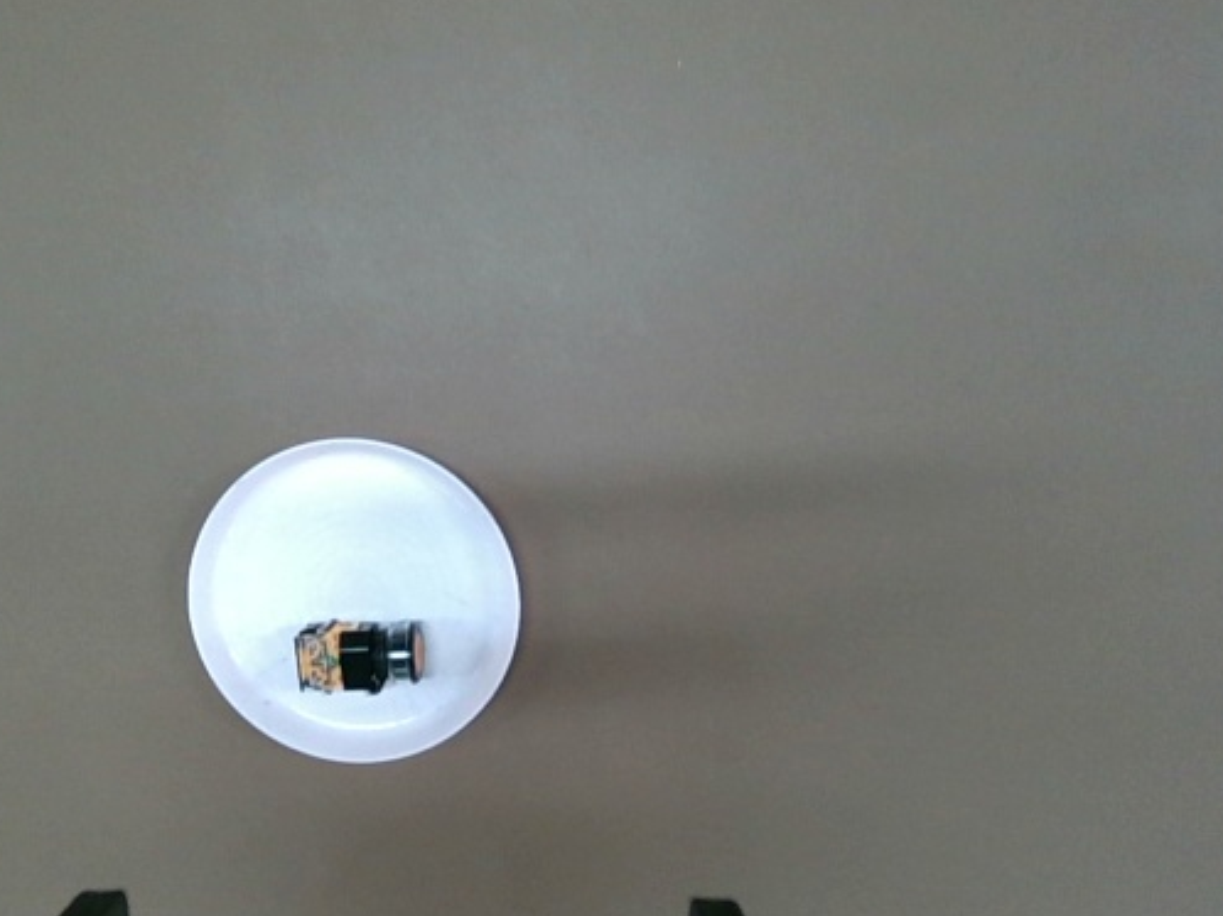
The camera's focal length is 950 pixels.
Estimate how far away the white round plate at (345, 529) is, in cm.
53.7
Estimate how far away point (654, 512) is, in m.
0.52
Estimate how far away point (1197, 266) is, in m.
0.47
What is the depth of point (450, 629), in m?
0.54
